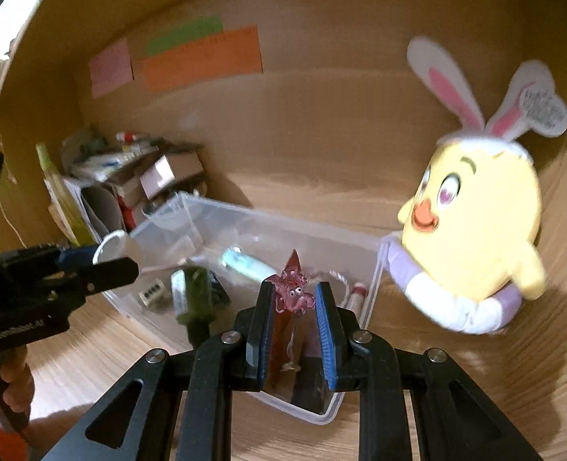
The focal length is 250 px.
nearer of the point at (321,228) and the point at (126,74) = The point at (321,228).
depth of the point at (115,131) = 382 mm.
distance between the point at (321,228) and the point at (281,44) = 216 mm.
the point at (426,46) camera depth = 158 mm.
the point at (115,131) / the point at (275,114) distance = 349 mm.
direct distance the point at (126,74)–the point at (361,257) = 465 mm.
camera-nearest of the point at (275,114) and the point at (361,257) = The point at (361,257).
